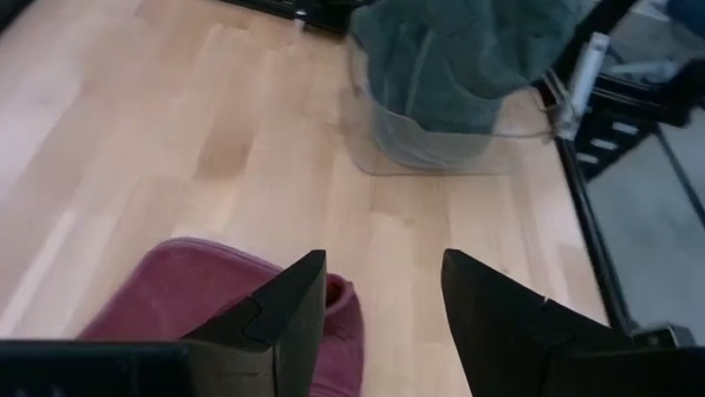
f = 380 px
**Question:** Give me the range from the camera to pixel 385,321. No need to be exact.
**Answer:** ~36cm.

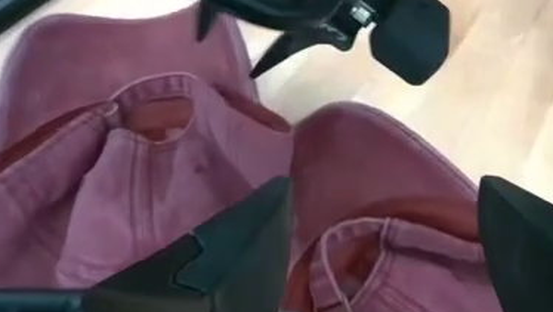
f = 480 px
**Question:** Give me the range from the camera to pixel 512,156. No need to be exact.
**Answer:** ~35cm.

